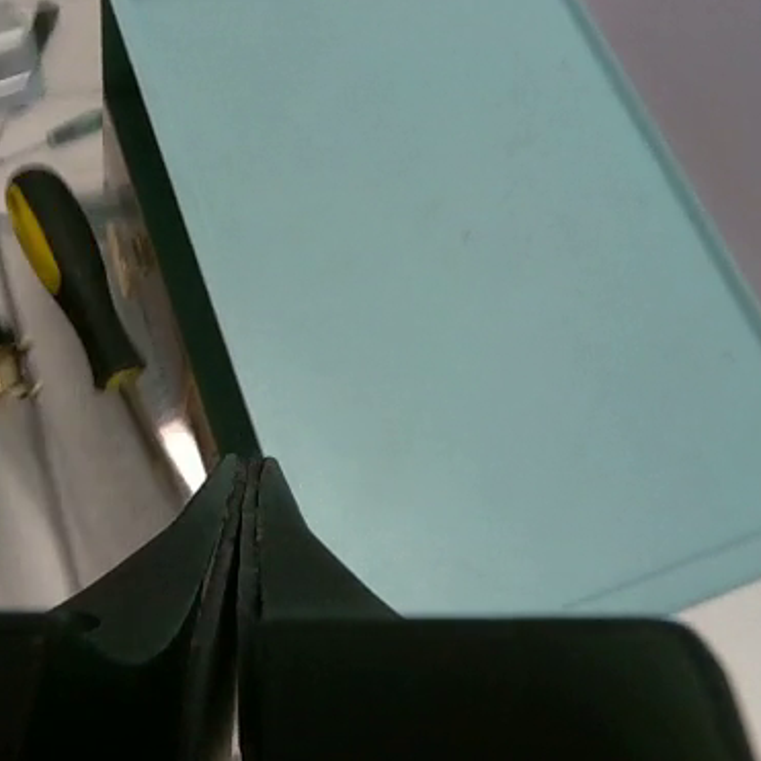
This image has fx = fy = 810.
How long is the yellow-and-black screwdriver handle in actual size? A rough figure will do. Reply in plain English.
The true length of the yellow-and-black screwdriver handle, not its pixel size, is 11 centimeters.
width of the yellow-and-black screwdriver handle? A rough figure will do. Reply in plain English.
Width-wise, the yellow-and-black screwdriver handle comes in at 3 centimeters.
What's the range from the camera to the yellow-and-black screwdriver handle? A rough figure will do. Reply in plain English.
Measured from the camera, the yellow-and-black screwdriver handle is 35 centimeters away.
